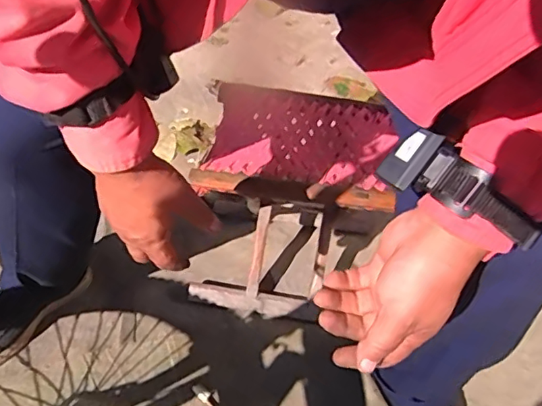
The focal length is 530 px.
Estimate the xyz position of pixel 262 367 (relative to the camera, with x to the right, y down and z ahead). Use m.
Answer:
(-0.016, 0.268, 0.846)

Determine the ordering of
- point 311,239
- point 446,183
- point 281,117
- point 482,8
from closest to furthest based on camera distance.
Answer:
point 482,8 → point 446,183 → point 281,117 → point 311,239

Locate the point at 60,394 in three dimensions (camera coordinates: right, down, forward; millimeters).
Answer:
(-325, 296, 775)

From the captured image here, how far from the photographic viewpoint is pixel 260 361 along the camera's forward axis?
854 millimetres

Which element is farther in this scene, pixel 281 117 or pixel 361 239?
pixel 361 239

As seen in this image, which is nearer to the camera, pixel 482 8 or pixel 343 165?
pixel 482 8

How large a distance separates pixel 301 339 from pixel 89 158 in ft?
1.887

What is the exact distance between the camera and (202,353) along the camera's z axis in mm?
853

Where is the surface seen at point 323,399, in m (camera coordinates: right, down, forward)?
(0.080, 0.307, 0.822)

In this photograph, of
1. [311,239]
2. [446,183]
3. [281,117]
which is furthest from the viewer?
[311,239]

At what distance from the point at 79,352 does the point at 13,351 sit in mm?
105

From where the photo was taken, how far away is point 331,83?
1.418 m

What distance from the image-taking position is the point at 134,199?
45.1cm

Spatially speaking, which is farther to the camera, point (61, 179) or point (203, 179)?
point (203, 179)

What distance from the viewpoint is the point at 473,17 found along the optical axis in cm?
27.2

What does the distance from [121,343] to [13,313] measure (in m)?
0.179

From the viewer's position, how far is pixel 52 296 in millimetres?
857

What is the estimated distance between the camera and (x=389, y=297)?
0.404 metres

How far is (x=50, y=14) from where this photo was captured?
0.314m

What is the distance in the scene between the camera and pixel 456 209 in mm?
396

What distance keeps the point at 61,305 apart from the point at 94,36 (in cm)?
65.0

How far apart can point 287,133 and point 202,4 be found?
1.308 feet

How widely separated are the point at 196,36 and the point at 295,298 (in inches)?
22.24
